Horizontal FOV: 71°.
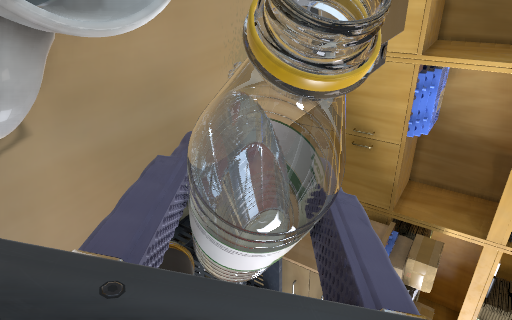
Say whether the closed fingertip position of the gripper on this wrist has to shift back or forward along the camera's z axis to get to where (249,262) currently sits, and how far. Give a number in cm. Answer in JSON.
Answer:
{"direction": "back", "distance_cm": 4.4}

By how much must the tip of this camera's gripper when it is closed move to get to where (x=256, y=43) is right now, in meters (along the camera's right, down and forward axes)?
(0.000, -0.026, -0.134)

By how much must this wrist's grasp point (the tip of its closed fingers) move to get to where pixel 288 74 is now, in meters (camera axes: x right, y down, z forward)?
(0.007, -0.019, -0.136)

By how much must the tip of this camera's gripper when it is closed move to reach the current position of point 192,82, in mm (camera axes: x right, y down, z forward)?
(-47, -60, 59)

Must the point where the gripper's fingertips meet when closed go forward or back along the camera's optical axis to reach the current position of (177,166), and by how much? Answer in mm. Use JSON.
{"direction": "back", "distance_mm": 58}

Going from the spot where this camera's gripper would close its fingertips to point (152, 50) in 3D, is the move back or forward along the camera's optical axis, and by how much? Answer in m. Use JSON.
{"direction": "forward", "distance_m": 0.021}

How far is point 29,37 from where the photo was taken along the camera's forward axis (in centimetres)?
9.2

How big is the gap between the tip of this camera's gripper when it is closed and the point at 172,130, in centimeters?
8.5

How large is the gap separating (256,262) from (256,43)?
115 millimetres

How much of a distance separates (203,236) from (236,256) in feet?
0.057

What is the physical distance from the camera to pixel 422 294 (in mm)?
2417

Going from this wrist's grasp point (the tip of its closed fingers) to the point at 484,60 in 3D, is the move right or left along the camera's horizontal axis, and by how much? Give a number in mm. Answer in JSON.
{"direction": "right", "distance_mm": 873}

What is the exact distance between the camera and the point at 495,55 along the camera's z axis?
4.677 feet

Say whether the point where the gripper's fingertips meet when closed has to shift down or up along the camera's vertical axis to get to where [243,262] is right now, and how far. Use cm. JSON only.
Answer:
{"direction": "down", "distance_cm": 4.5}

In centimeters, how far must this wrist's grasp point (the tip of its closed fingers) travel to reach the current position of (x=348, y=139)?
169.1

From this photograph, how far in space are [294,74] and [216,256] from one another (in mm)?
123

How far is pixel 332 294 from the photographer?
0.395 feet

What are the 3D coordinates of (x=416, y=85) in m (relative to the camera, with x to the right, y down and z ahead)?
(0.696, -0.323, 1.550)

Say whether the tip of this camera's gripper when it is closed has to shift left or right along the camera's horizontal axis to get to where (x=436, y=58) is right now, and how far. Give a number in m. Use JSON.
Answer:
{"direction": "right", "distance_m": 0.732}

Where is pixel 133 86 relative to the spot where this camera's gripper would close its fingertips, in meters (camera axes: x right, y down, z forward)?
(-0.076, -0.048, 0.016)
